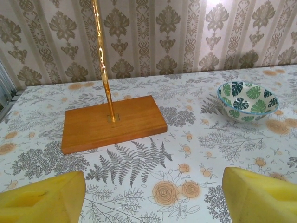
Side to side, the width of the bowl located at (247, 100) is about 122 millimeters.
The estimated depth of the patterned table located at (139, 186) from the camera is 295 millimeters.
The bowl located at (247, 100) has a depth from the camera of 436 millimeters.
